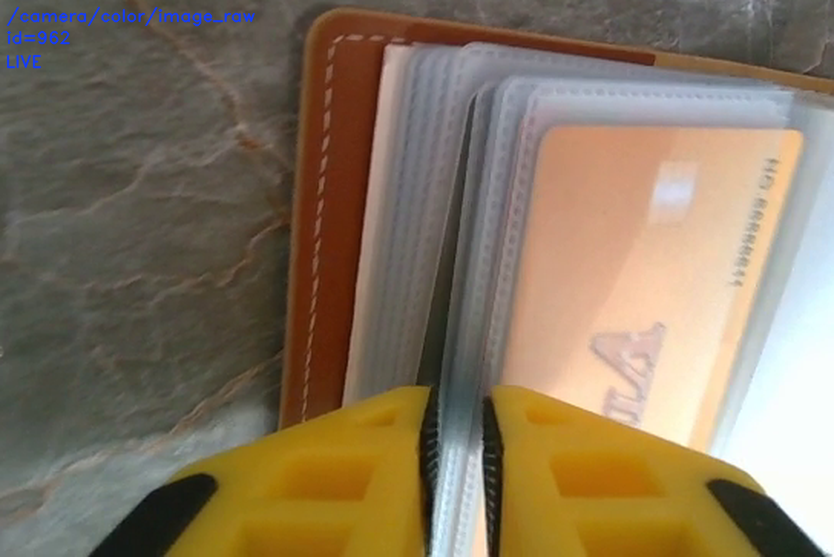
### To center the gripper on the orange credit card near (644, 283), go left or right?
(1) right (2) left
1

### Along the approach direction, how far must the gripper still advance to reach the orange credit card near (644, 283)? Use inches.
0.5 inches

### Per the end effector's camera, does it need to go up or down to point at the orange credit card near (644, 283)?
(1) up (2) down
1

